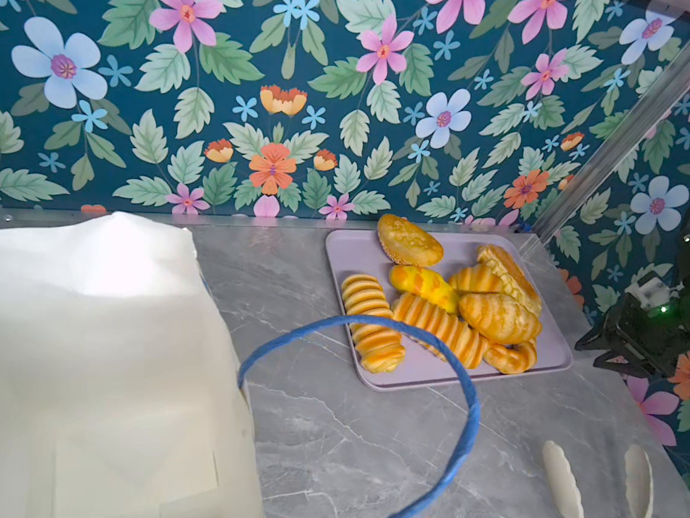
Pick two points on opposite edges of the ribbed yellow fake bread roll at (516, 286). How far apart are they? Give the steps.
Physical size ≈ 13.7 cm
Edges: (484, 244), (538, 314)
Size in pixels = sqrt((538 - 484)^2 + (314 - 244)^2) = 88 px
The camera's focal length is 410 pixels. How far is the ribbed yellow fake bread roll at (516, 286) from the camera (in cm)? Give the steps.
Depth = focal length * physical size / size in pixels = 410 * 13.7 / 88 = 63.8 cm
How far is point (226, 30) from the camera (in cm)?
45.6
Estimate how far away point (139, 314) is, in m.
0.292
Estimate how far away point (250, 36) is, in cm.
46.6
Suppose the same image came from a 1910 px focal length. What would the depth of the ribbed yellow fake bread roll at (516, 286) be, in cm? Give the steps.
Depth = focal length * physical size / size in pixels = 1910 * 13.7 / 88 = 297.4 cm
